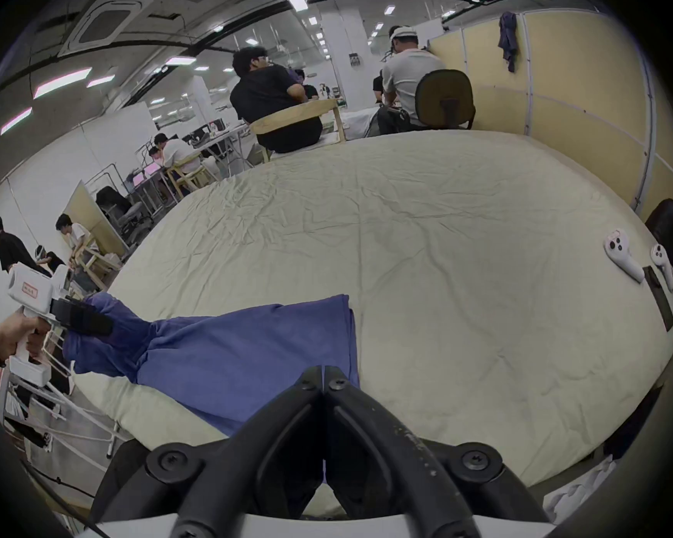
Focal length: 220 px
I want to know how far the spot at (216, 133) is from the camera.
142.9 centimeters

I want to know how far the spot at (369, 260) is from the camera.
33.9 centimeters

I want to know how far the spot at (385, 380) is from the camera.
20.8 centimeters

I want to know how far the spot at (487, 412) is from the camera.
15.1 centimeters

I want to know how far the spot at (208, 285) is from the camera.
39.7 centimeters

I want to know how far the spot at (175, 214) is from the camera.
85.7 centimeters

